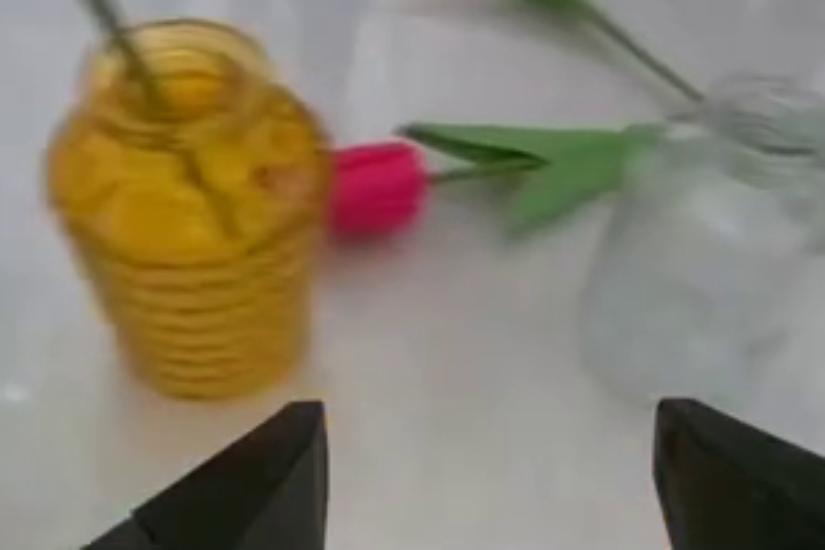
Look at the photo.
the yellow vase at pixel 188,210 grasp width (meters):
0.07
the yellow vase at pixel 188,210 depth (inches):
8
